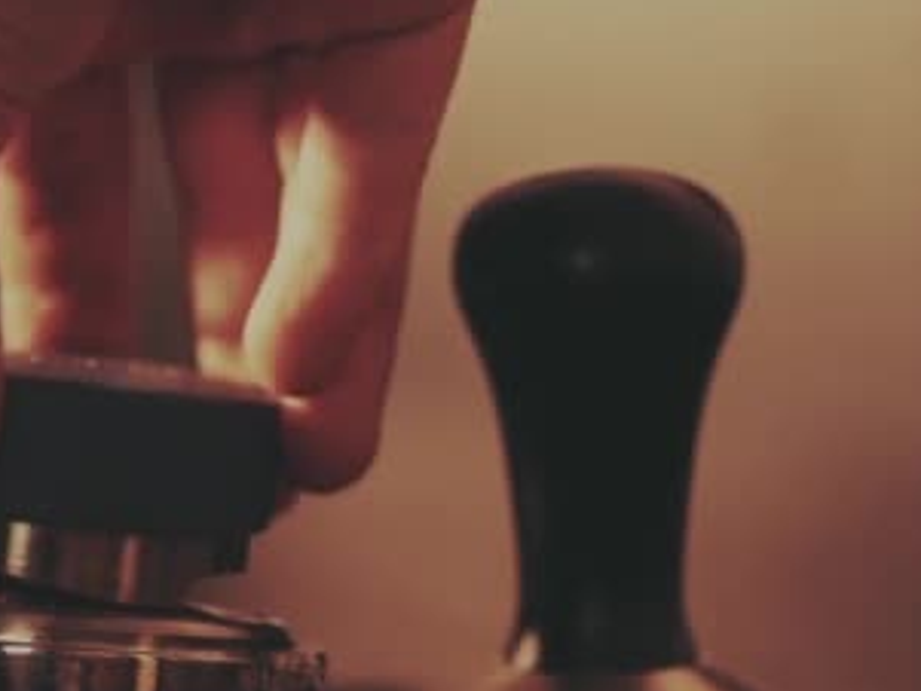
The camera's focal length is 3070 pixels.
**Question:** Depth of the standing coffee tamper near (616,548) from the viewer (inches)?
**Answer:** 18.5

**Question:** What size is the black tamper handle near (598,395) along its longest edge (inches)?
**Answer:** 3.0

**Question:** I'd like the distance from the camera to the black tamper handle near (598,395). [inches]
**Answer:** 18.3

